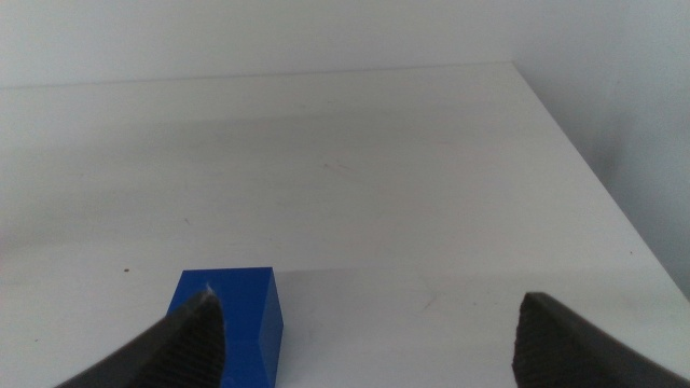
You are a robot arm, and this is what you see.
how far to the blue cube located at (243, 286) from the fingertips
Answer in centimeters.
About 16.4 centimeters.
